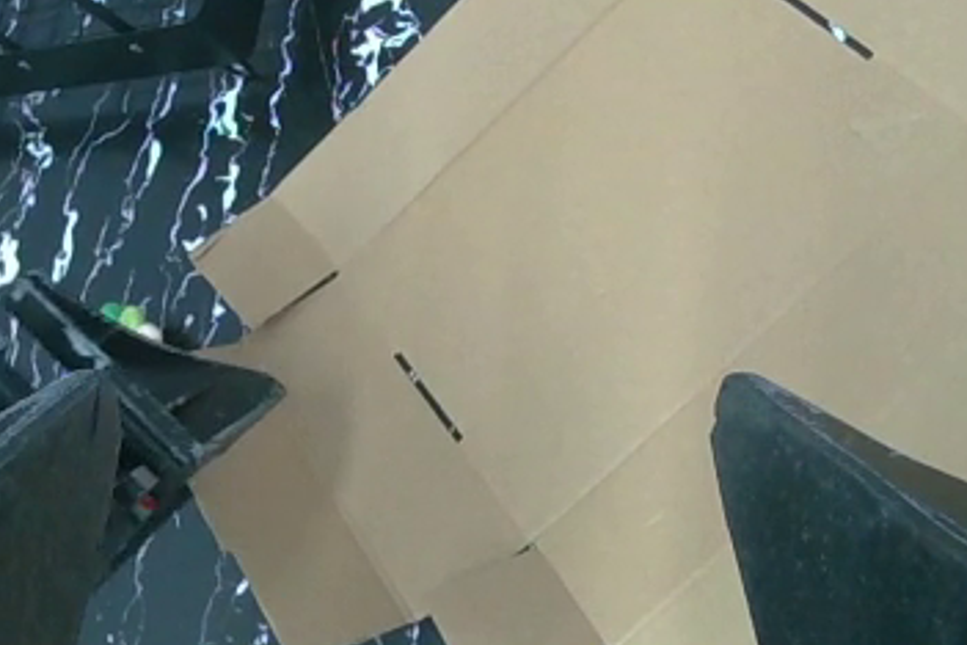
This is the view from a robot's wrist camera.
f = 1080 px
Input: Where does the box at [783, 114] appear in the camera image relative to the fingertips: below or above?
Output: Above
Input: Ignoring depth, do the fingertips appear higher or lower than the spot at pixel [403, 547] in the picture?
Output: Higher
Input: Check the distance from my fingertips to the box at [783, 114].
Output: About 38.6 centimetres
